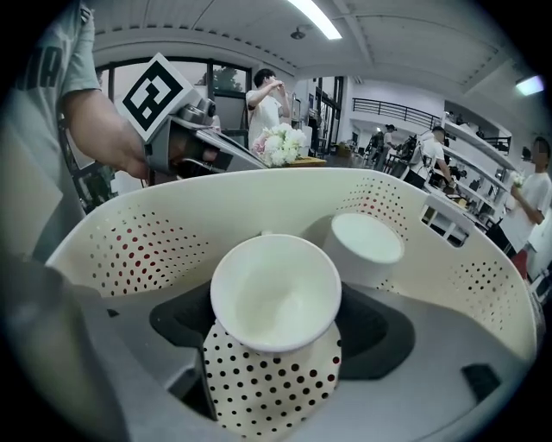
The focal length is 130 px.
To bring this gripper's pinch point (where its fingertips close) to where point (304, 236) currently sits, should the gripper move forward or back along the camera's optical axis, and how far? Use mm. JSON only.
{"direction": "forward", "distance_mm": 63}

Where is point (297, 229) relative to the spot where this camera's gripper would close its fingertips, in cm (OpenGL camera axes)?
(3.3, 4.2, -5.3)

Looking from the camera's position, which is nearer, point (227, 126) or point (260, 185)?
point (260, 185)

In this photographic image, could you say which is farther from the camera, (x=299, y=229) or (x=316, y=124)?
(x=316, y=124)

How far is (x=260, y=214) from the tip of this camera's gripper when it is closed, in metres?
0.07

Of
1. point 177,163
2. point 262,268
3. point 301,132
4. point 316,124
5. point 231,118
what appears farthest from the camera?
point 316,124

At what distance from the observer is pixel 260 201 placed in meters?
0.12

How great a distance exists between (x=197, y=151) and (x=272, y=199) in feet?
0.31

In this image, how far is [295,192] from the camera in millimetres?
134

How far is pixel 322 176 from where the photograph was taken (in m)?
0.14

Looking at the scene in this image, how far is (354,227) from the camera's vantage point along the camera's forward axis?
12.4cm

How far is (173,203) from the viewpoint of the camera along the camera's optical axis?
0.310 ft

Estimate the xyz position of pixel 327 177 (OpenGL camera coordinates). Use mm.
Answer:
(58, 49, -140)

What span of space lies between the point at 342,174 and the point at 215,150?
14.8cm

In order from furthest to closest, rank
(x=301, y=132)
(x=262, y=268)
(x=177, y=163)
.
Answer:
(x=301, y=132) → (x=177, y=163) → (x=262, y=268)

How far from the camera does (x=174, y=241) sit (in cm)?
10.8

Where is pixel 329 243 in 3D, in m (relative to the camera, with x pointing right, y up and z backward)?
(0.054, -0.023, -0.126)

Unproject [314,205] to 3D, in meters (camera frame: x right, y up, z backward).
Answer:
(0.045, 0.017, -0.152)

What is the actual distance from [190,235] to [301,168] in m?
0.13

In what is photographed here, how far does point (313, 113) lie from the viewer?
309.5 centimetres

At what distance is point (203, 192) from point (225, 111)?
10.513ft

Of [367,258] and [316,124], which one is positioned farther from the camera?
[316,124]

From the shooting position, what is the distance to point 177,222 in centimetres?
10.2

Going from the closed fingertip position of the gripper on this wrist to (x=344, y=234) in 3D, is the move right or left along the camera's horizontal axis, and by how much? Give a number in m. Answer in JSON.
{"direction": "right", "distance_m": 0.071}

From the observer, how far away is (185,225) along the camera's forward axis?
0.349 ft

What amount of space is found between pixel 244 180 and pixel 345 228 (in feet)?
0.35

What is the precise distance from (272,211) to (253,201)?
24 millimetres
